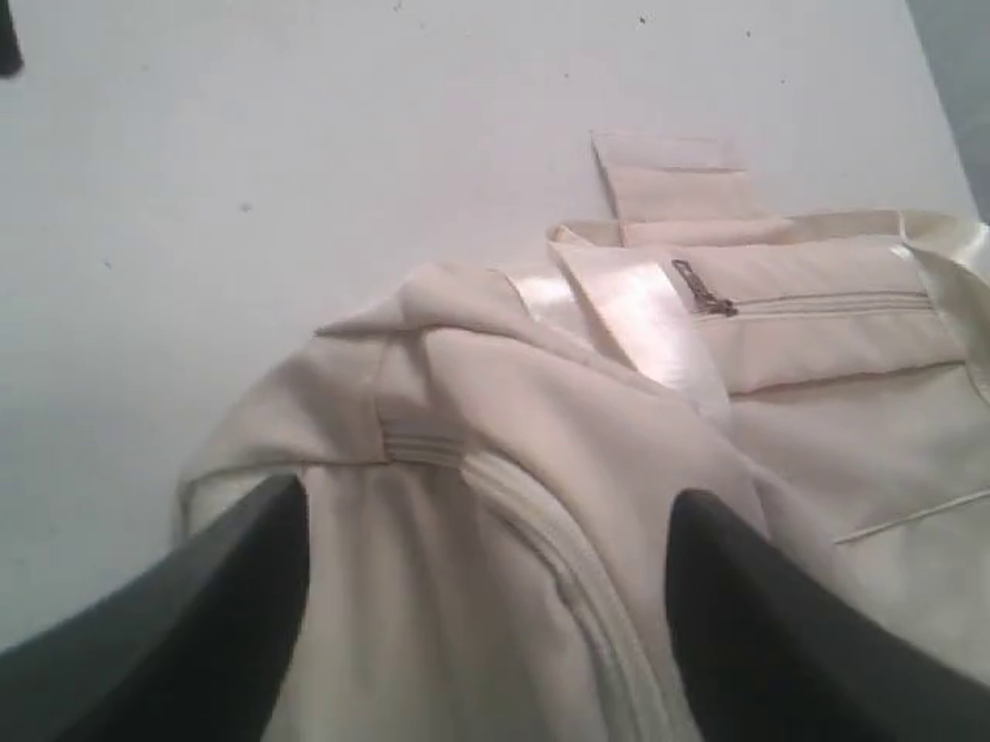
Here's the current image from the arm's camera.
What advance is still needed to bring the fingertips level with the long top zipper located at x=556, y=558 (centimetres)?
3.4 centimetres
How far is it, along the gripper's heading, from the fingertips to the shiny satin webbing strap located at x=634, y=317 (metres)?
0.148 metres
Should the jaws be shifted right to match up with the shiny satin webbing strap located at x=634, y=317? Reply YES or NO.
YES
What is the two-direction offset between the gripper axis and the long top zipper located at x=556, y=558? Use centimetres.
right by 1.4 centimetres, down by 2.9 centimetres
